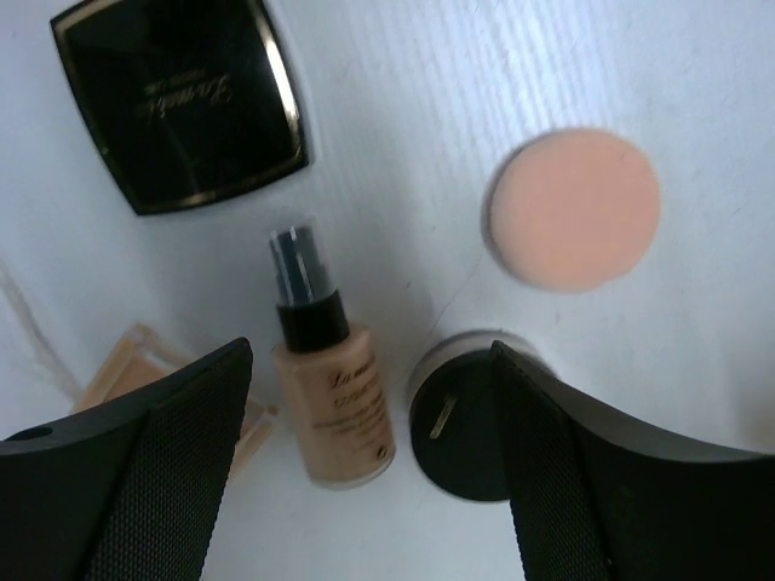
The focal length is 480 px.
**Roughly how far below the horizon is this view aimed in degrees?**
73

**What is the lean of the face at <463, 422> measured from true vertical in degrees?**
86

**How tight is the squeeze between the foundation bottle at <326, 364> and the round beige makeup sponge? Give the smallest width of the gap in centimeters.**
5

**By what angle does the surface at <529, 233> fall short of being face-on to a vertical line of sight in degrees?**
4

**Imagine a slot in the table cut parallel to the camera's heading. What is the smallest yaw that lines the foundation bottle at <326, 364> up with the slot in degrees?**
12

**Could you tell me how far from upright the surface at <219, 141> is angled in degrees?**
88

